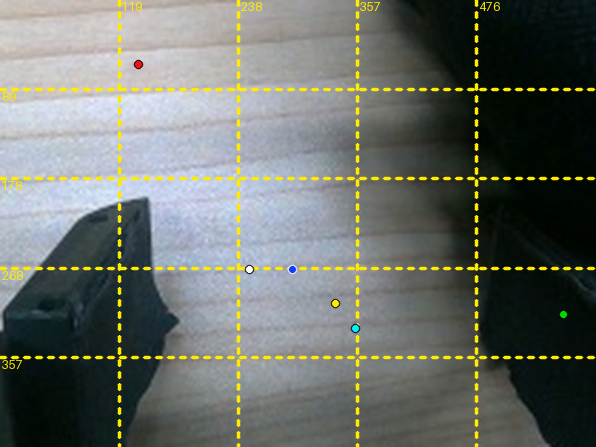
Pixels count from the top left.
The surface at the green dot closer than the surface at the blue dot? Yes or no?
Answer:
yes
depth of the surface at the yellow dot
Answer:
about 11.0cm
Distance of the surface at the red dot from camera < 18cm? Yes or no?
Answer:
yes
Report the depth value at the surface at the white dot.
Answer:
about 11.1cm
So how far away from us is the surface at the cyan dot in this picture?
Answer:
about 10.8cm
